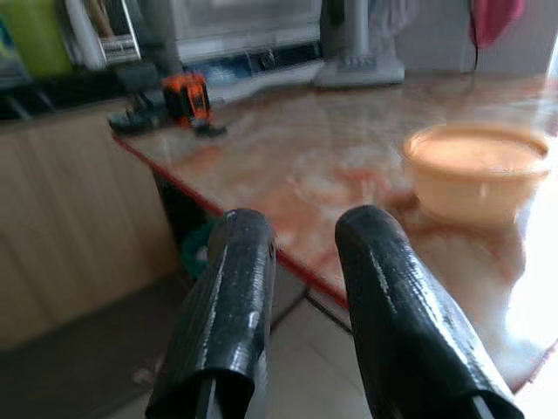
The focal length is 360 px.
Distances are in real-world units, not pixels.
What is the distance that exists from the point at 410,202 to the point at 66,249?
1.01 metres

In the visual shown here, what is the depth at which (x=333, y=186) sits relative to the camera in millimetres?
390

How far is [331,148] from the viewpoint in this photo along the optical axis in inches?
19.31

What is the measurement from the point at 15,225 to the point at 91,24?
548 mm

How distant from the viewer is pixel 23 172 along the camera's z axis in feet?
2.94

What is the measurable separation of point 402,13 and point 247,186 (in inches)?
29.87

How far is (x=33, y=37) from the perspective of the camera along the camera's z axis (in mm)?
832

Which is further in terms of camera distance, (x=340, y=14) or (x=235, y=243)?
(x=340, y=14)

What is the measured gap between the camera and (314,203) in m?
0.36

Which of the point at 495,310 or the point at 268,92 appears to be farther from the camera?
the point at 268,92

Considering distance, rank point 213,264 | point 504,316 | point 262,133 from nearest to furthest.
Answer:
1. point 213,264
2. point 504,316
3. point 262,133

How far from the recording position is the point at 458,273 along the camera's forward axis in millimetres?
258

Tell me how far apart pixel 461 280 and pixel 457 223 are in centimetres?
6.8

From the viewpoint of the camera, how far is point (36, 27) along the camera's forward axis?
82.8 centimetres

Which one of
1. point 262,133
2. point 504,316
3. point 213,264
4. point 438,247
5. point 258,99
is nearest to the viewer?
point 213,264

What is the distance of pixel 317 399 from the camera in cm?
86.6

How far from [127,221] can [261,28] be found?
26.77 inches

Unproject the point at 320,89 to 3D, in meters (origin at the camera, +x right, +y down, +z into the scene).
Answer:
(0.092, -0.290, 0.873)

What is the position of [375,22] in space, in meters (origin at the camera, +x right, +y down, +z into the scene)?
(0.240, -0.481, 0.921)

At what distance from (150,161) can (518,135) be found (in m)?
0.45

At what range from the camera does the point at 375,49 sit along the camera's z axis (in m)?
0.94

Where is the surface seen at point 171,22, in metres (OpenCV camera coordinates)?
(-0.263, -0.436, 0.832)
